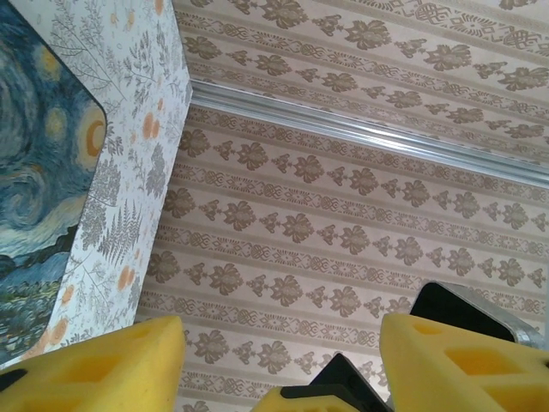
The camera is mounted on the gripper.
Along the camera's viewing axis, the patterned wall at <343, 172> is 80 centimetres out.
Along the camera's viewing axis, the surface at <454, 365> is 6 centimetres out.
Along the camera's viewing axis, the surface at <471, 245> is 82 centimetres out.
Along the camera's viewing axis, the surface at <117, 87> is 36 centimetres out.
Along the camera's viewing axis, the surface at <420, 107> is 68 centimetres out.
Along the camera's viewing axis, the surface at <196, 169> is 75 centimetres out.
